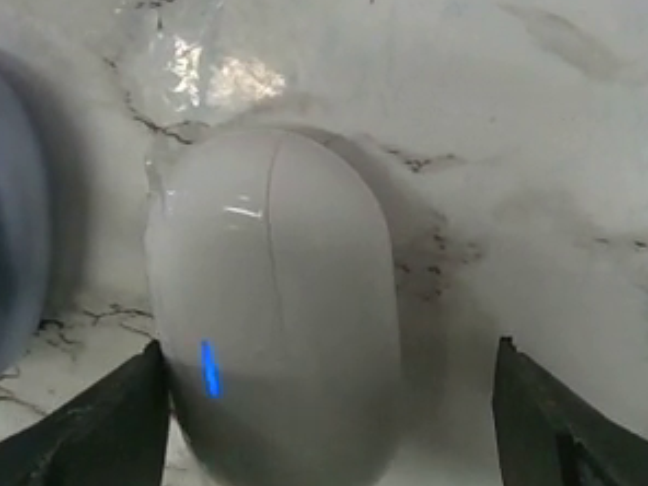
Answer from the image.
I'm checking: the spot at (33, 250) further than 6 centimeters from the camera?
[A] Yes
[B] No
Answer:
[A]
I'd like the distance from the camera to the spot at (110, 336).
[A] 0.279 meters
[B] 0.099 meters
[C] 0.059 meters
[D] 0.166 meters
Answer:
[D]
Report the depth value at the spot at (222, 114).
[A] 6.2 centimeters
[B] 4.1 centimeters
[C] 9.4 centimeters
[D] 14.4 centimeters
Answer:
[D]
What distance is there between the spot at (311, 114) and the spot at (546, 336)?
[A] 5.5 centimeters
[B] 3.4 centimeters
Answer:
[A]
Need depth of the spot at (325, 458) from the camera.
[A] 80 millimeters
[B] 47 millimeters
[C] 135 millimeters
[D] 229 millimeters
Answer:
[C]
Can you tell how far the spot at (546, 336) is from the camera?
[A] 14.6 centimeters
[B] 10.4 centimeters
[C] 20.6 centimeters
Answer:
[A]
